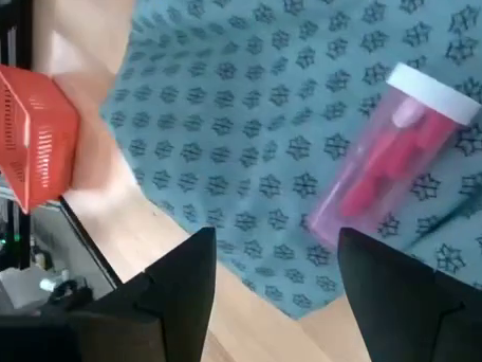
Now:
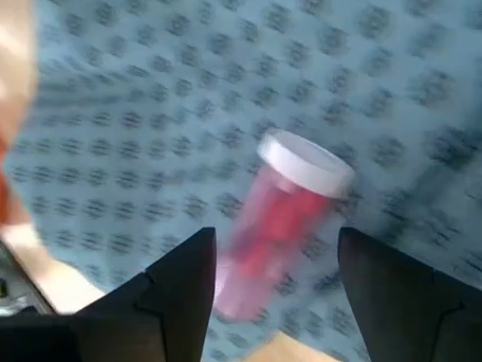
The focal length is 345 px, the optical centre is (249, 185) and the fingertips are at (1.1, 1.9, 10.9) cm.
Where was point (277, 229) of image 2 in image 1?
[392, 163]
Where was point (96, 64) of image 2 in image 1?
[197, 14]
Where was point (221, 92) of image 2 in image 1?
[324, 40]
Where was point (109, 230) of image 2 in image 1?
[205, 172]
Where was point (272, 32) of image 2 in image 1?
out of view
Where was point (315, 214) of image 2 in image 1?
[439, 145]
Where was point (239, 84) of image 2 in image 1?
[344, 31]
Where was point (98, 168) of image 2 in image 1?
[195, 115]
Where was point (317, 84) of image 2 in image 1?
[436, 26]
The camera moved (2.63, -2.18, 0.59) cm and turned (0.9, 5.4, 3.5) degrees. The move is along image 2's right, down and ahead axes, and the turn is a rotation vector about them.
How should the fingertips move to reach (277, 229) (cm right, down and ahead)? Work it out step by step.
Match in image 1: (392, 163)
Lens distortion: small
With the camera's turn undone = (392, 163) rotated by (-0.9, -5.4, -3.5) degrees = (354, 162)
Shift in x = 354 - 277 = 77 px
Pixels from centre = 354 - 249 = 105 px
Depth = (focal length · move right - pixels from centre · move ahead) / shift = (345 · 2.63 - 105 · 0.59) / 77 = (907.35 - 61.95) / 77 = 845.4 / 77 = 11.0 cm
Right of the camera = (x - centre x) · depth / focal length = (277 - 249) · 11.0 / 345 = 0.9 cm
Down from the camera = (y - centre y) · depth / focal length = (229 - 185) · 11.0 / 345 = 1.4 cm
From the fingertips = (right, down, depth) - fingertips = (0.9, 1.4, 11.0) - (1.1, 1.9, 10.9) = (-0.2, -0.5, 0.1) cm
Between the fingers? yes
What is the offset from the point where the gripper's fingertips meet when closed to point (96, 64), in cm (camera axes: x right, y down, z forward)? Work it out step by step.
Match in image 1: (197, 14)
Lens distortion: small
With the camera's turn undone = (197, 14) rotated by (-0.9, -5.4, -3.5) degrees = (153, 22)
Shift in x = 153 - 96 = 57 px
Pixels from centre = 153 - 249 = -96 px
Depth = (focal length · move right - pixels from centre · move ahead) / shift = (345 · 2.63 - (-96) · 0.59) / 57 = (907.35 - (-56.64)) / 57 = 963.99 / 57 = 16.9 cm
Right of the camera = (x - centre x) · depth / focal length = (96 - 249) · 16.9 / 345 = -7.5 cm
Down from the camera = (y - centre y) · depth / focal length = (64 - 185) · 16.9 / 345 = -5.9 cm
From the fingertips = (right, down, depth) - fingertips = (-7.5, -5.9, 16.9) - (1.1, 1.9, 10.9) = (-8.6, -7.8, 6.0) cm
Between the fingers? no
